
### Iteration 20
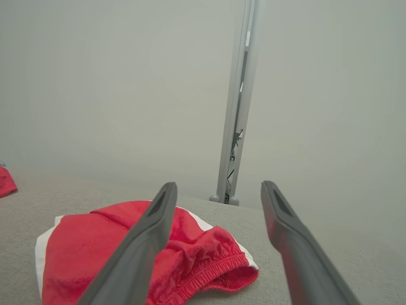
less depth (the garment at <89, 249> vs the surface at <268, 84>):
the garment at <89, 249>
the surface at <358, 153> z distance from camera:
632 mm

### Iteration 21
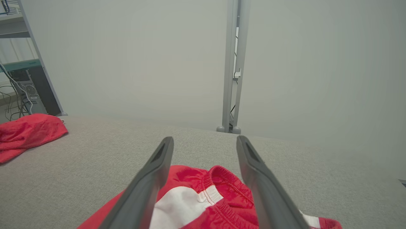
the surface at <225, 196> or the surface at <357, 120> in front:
the surface at <225, 196>
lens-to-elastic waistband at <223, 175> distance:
226 mm
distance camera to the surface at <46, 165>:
298 mm
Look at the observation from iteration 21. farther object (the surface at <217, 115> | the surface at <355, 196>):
the surface at <217, 115>
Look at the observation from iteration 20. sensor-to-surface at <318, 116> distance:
636 mm
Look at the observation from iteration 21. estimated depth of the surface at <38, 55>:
757 mm
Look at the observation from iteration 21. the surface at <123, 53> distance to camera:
668 mm
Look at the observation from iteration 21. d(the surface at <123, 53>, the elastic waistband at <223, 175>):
694 mm
